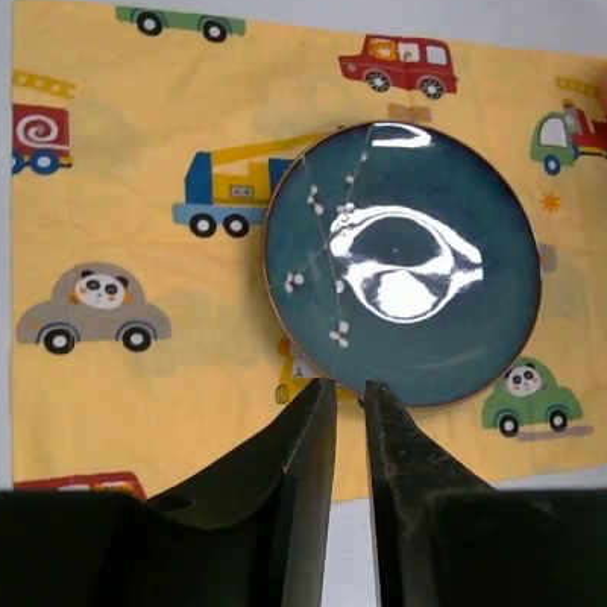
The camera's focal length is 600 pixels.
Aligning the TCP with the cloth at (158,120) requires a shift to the left.
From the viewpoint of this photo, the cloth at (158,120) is 41.5cm away.
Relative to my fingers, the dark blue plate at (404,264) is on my right.
